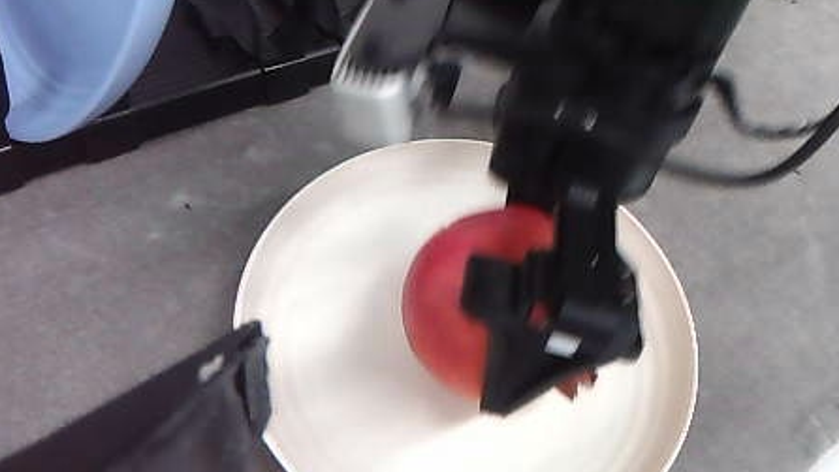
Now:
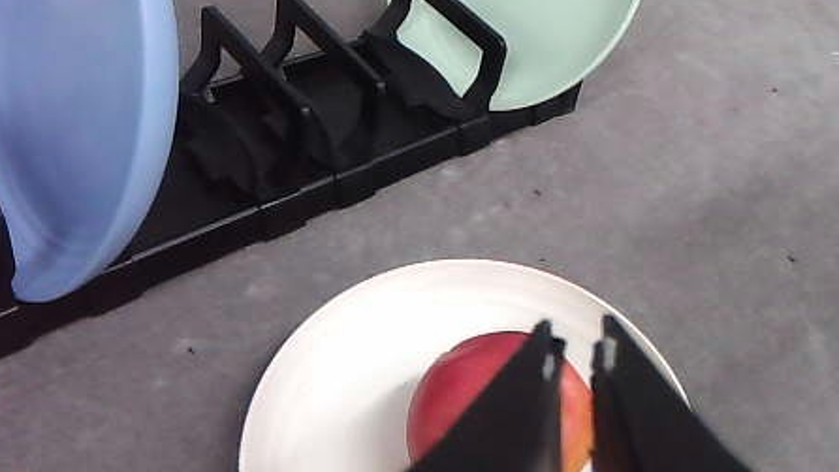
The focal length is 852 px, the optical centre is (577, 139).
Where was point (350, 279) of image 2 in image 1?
[353, 150]
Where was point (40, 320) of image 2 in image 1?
[33, 162]
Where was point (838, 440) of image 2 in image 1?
[826, 349]
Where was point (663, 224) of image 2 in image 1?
hidden
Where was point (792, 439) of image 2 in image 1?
[782, 343]
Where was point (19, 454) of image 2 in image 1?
[10, 292]
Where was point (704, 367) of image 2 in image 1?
[701, 268]
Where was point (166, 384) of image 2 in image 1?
[162, 237]
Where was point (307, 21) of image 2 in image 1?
out of view
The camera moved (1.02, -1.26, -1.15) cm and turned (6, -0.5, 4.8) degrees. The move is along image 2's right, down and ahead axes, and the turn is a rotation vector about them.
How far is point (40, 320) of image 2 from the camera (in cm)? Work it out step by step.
In image 1: (33, 162)
Lens distortion: small
Corrected for the turn = (33, 162) rotated by (-6, 0.5, -4.8) degrees = (45, 297)
Parallax in y = 297 - 320 = -23 px
Pixels from centre = 297 - 139 = 158 px
Depth = (focal length · move down - pixels from centre · move ahead) / parallax = (852 · (-1.26) - 158 · (-1.15)) / (-23) = (-1073.52 - (-181.7)) / (-23) = -891.82 / (-23) = 38.8 cm
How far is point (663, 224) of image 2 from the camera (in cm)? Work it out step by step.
In image 1: hidden, so can't triangulate
Depth by eye ≈ 54.5 cm
